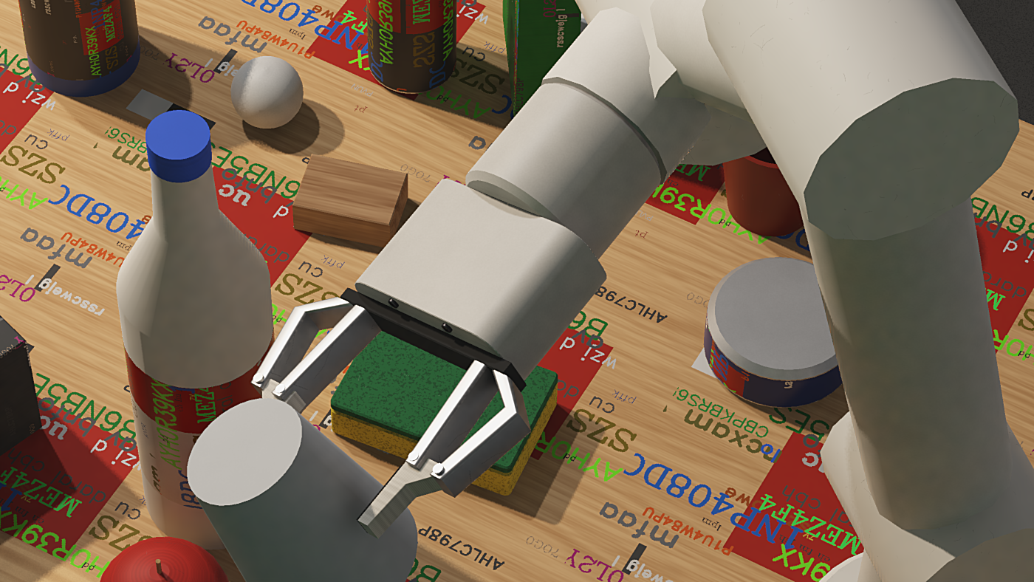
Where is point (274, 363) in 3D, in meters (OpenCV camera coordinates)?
(-0.104, 0.031, 1.315)

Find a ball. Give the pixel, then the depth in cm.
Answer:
[266, 92], 179.3 cm

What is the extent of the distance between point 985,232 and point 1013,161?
5.8 centimetres

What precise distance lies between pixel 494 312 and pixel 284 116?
569mm

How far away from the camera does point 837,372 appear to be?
66.91 inches

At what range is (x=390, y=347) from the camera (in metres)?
1.696

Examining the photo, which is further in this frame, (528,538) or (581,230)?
(528,538)

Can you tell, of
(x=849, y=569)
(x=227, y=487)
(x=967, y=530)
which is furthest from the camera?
(x=849, y=569)

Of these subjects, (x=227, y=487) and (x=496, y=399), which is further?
(x=496, y=399)

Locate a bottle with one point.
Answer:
(187,320)

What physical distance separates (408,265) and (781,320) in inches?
17.72

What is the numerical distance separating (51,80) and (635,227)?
0.360 m

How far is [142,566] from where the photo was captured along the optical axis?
156.6 cm

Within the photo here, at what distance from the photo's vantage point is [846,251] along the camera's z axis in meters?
1.235

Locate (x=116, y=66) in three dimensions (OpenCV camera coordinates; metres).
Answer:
(-0.238, -0.134, 1.828)

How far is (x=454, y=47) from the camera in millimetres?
1834

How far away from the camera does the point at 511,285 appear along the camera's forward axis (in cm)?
126.5

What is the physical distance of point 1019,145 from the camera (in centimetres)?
183.0

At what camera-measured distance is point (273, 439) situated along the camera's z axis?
123.5cm
